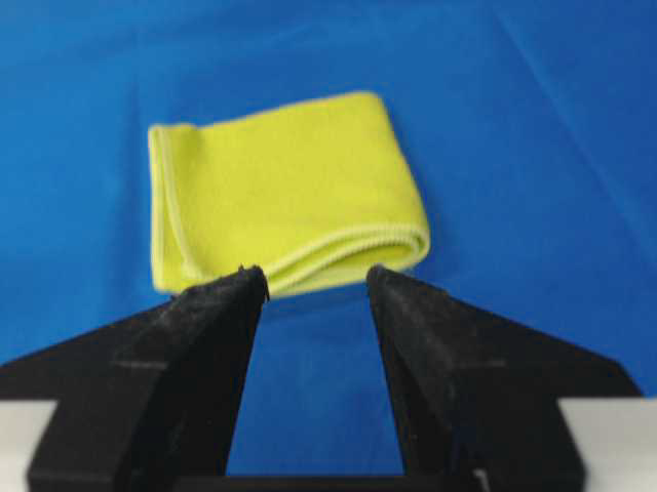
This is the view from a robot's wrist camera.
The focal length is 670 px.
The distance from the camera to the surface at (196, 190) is 15 inches.
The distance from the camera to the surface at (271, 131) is 17 inches.
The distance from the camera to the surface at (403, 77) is 18 inches.
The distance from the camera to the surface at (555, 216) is 14 inches.
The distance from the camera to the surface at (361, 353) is 13 inches.
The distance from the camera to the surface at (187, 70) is 20 inches.
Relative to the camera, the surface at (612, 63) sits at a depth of 18 inches.
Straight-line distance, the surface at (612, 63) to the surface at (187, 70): 12 inches.
